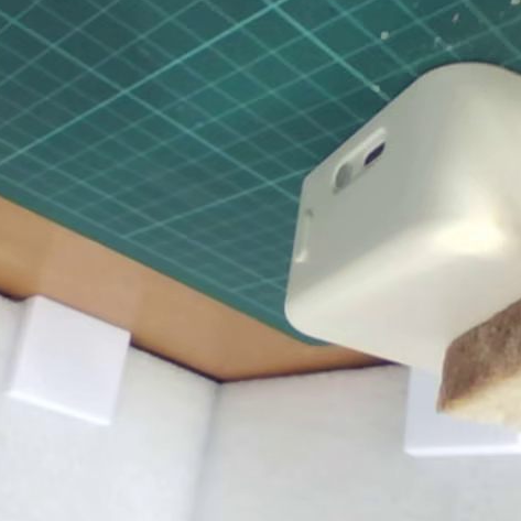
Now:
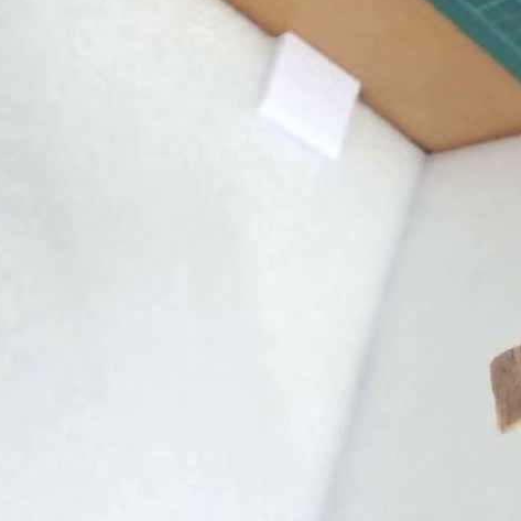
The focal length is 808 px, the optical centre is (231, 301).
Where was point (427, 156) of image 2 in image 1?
[219, 387]
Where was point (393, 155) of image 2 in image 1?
[179, 393]
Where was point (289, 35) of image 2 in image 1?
[37, 298]
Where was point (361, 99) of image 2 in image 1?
[134, 346]
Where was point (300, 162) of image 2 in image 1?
[69, 436]
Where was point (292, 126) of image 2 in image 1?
[53, 400]
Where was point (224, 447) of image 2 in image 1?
out of view
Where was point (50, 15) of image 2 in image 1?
out of view
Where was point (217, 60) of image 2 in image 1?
out of view
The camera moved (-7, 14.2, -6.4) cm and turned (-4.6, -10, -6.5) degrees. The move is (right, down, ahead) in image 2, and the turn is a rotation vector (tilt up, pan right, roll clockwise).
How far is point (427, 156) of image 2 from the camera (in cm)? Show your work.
Same point in image 1: (219, 387)
Lens distortion: small
Corrected for the turn = (219, 387) rotated by (4.6, 10, 6.5) degrees = (354, 329)
Parallax in y = 329 - 156 = 173 px
Pixels from centre = 329 - 301 = 28 px
Depth = (focal length · move down - pixels from centre · move ahead) / parallax = (808 · 14.2 - 28 · (-6.4)) / 173 = (11473.6 - (-179.2)) / 173 = 11652.8 / 173 = 67.4 cm
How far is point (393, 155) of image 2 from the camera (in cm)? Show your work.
Same point in image 1: (179, 393)
Lens distortion: small
Corrected for the turn = (179, 393) rotated by (4.6, 10, 6.5) degrees = (314, 329)
Parallax in y = 329 - 155 = 174 px
Pixels from centre = 329 - 301 = 28 px
Depth = (focal length · move down - pixels from centre · move ahead) / parallax = (808 · 14.2 - 28 · (-6.4)) / 174 = (11473.6 - (-179.2)) / 174 = 11652.8 / 174 = 67.0 cm
